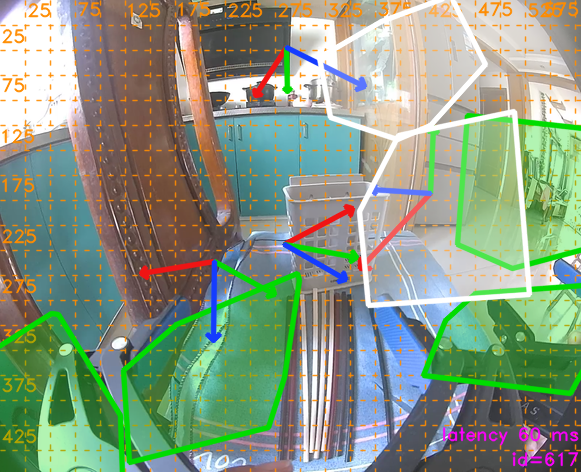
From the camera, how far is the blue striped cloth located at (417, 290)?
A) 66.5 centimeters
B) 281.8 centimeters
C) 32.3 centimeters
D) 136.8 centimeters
C
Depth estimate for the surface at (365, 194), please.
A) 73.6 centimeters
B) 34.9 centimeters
B
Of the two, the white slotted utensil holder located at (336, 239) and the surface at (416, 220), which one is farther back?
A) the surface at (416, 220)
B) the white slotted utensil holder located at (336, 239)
A
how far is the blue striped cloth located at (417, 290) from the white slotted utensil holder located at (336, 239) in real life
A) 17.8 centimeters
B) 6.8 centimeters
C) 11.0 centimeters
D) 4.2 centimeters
A
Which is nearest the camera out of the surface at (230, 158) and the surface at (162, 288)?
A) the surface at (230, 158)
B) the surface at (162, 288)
B
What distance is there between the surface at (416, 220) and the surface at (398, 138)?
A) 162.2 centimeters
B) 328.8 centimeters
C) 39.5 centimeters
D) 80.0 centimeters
D
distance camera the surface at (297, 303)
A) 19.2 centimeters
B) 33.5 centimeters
B
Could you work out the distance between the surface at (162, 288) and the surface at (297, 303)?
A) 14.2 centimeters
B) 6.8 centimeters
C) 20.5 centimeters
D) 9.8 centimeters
C
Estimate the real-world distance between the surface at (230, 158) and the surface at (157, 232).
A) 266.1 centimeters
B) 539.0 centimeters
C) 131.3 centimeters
C
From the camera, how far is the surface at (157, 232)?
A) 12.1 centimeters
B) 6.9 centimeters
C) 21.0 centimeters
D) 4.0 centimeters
C
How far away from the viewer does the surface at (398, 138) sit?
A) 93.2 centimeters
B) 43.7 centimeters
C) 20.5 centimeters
A
